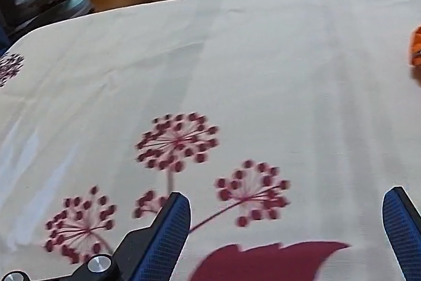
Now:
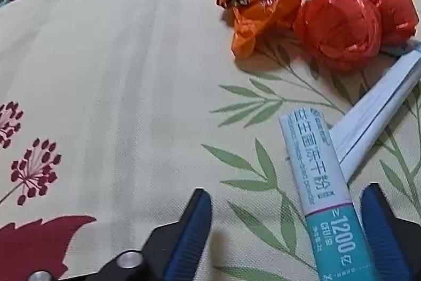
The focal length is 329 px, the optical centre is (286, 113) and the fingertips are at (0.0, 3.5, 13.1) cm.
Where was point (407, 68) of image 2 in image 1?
out of view
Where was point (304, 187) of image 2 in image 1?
out of view
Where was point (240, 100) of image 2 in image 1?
out of view
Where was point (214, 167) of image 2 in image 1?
out of view
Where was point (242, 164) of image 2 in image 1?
out of view
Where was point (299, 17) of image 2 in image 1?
out of view
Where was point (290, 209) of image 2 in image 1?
out of view
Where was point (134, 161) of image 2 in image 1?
[376, 194]
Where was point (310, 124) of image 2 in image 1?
out of view
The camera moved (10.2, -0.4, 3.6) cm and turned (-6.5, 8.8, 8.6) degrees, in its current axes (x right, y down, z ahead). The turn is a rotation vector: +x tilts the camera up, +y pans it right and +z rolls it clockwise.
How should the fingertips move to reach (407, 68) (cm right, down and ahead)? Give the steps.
Match in image 1: out of view, so can't triangulate
Estimated depth: about 16.4 cm
Right of the camera: about 6.4 cm
Down from the camera: about -2.4 cm
From the fingertips = (right, down, depth) - fingertips = (6.4, -2.4, 16.4) - (0.0, 3.5, 13.1) = (6.4, -5.9, 3.3) cm
Between the fingers? no
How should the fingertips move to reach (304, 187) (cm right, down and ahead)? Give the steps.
Match in image 1: out of view, so can't triangulate
Estimated depth: about 12.7 cm
Right of the camera = (x - centre x) * depth / focal length = (304 - 286) * 12.7 / 329 = 0.7 cm
Down from the camera = (y - centre y) * depth / focal length = (187 - 113) * 12.7 / 329 = 2.9 cm
From the fingertips = (right, down, depth) - fingertips = (0.7, 2.9, 12.7) - (0.0, 3.5, 13.1) = (0.7, -0.6, -0.4) cm
Between the fingers? yes
